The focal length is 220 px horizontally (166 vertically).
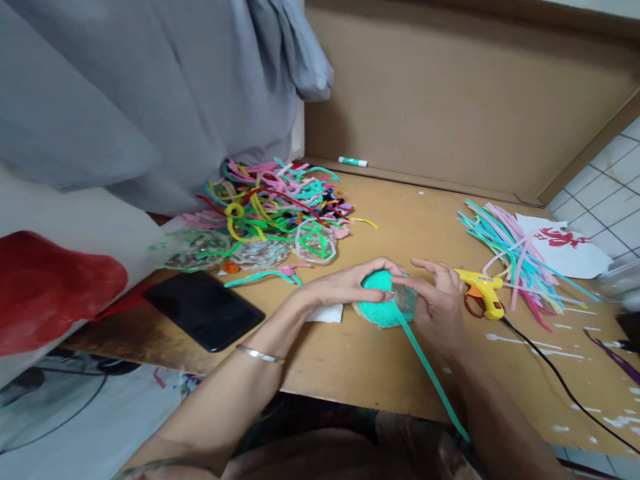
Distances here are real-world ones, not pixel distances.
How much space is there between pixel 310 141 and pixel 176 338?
763mm

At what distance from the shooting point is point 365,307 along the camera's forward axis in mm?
285

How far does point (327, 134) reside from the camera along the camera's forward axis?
29.73 inches

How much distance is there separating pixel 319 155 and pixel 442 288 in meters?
0.73

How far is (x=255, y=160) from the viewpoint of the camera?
55.5 centimetres

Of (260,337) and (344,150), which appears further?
(344,150)

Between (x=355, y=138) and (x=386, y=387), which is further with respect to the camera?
(x=355, y=138)

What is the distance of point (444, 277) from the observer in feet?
0.82

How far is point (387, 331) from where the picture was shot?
1.062ft

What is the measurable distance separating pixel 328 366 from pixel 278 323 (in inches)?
4.45

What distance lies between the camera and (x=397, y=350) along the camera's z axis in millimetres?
300

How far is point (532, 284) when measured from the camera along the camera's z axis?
35.6 cm

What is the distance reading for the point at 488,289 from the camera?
340 mm

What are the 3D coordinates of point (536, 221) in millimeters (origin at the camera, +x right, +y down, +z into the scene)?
(636, -75, 545)

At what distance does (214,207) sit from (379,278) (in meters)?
0.32

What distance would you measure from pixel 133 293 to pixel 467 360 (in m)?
0.47

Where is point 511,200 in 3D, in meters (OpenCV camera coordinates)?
(0.630, -0.172, 0.631)

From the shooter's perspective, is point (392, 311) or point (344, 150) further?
point (344, 150)

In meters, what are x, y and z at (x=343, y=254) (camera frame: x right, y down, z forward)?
(0.050, 0.040, 0.455)

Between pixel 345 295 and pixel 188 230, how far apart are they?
31.6 centimetres

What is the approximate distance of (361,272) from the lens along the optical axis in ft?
0.95
